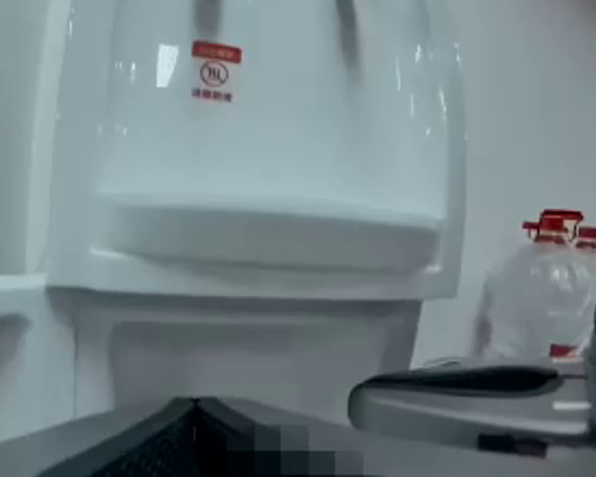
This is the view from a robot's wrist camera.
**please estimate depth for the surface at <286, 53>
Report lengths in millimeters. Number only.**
237

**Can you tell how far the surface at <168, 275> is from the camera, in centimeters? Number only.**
17.3

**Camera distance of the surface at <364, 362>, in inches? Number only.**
12.0

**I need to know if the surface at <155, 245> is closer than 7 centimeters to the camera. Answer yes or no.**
no

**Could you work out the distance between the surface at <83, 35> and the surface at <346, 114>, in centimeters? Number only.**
19.5

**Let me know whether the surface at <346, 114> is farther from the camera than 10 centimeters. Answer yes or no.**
yes

